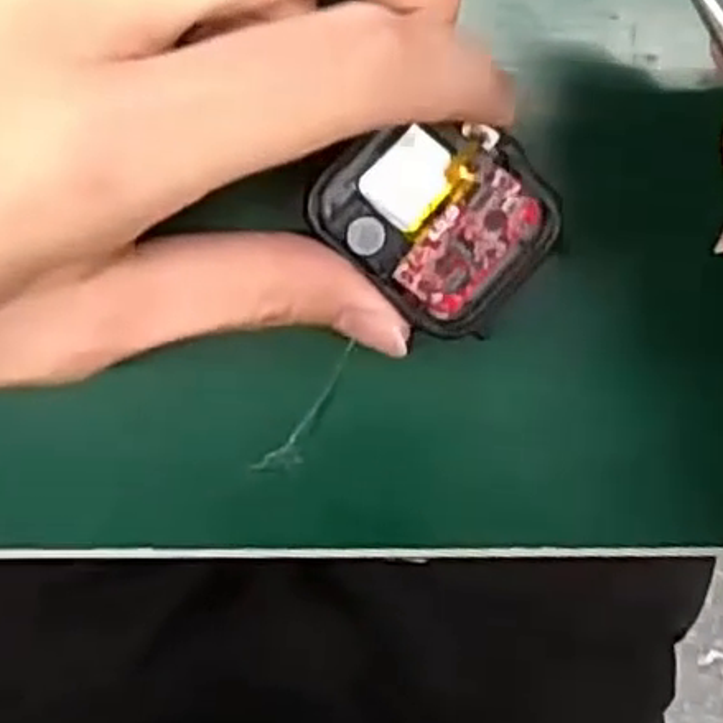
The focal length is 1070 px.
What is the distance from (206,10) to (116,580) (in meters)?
0.290

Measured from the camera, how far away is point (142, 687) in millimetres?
403

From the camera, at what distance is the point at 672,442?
0.797 ft

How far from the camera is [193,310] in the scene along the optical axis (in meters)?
0.193

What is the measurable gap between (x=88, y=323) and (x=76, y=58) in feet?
0.175

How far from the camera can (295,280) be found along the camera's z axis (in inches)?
7.80

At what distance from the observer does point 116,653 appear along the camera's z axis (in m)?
0.403

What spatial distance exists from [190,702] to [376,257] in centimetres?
25.2

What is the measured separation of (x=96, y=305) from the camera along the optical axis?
0.612 ft

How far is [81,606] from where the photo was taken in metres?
0.401

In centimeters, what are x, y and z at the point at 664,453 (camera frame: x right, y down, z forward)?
(6.9, 2.0, 24.4)

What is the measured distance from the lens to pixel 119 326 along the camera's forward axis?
0.621 ft

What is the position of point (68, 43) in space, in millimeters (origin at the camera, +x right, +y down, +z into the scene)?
(-41, -44, 147)

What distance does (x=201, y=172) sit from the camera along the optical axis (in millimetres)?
157

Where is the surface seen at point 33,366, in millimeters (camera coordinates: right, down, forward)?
(-55, 0, 186)
